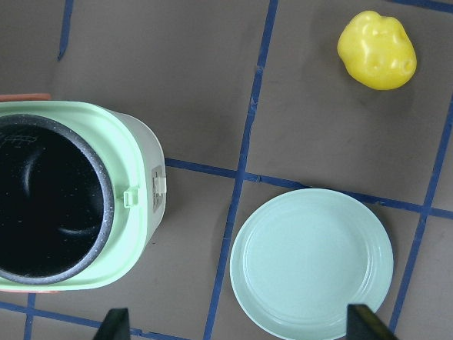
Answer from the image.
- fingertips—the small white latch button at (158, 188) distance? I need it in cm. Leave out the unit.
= 22.2
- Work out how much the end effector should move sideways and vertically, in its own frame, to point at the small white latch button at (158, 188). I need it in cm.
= left: 6.5 / up: 3.6
